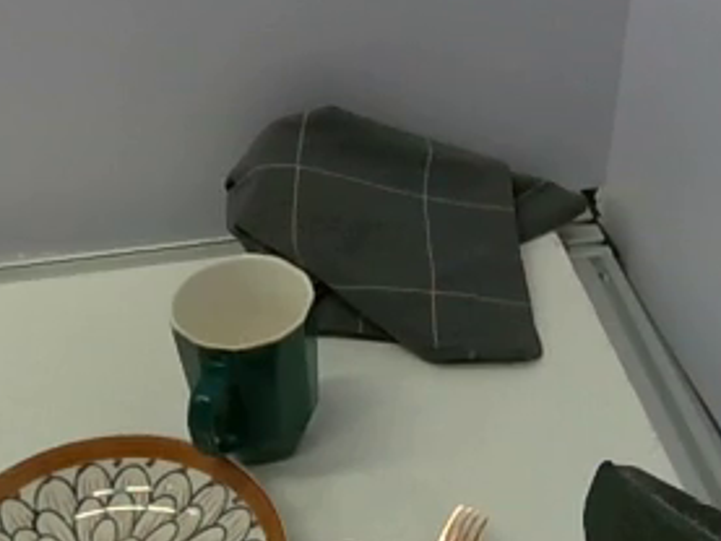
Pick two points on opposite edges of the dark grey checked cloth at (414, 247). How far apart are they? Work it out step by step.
Actual span ≈ 22.4 cm
Edge pixels: (227, 188), (525, 282)
Span in pixels = √((525 − 227)² + (282 − 188)²) = 312 px
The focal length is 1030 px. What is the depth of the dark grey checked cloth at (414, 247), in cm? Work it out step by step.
Distance = focal length × actual span / span in pixels = 1030 × 22.4 / 312 = 73.9 cm
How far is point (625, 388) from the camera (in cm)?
65.2
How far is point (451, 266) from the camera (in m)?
0.713
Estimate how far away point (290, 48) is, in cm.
73.5
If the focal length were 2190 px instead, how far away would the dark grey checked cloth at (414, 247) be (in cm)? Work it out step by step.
Distance = focal length × actual span / span in pixels = 2190 × 22.4 / 312 = 157.2 cm
